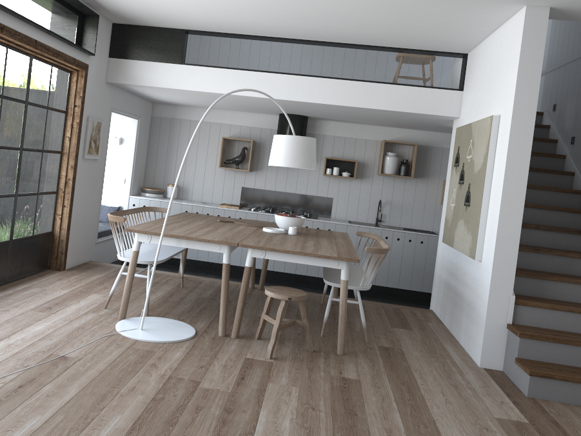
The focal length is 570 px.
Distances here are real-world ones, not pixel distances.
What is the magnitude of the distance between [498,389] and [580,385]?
1.73 ft

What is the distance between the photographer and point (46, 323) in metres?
4.24

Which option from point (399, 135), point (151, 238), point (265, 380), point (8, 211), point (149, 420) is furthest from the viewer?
point (399, 135)

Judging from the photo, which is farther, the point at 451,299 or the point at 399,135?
the point at 399,135

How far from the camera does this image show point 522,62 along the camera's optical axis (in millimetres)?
4503

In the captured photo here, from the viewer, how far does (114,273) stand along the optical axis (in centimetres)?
629

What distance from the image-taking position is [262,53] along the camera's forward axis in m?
6.42

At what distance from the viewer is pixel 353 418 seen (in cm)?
336

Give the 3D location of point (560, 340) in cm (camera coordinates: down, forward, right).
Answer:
(88, 438, 195)

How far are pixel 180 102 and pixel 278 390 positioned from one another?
208 inches

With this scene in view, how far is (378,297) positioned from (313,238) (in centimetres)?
248

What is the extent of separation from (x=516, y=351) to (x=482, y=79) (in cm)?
257

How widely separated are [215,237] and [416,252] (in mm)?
3842

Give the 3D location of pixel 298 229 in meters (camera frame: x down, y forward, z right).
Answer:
(0.12, 6.10, 0.09)

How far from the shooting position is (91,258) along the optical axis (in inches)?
269

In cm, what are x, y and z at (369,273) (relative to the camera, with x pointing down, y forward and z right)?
(51, 534, 72)

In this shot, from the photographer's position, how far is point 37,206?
219 inches

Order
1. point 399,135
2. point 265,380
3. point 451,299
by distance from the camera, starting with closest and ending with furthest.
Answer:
point 265,380, point 451,299, point 399,135

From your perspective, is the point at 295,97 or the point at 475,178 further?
the point at 295,97

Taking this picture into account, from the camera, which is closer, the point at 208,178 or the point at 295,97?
the point at 295,97

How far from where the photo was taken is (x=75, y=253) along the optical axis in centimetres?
633

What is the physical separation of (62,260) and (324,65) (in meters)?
3.61

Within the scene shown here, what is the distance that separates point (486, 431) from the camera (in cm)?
347
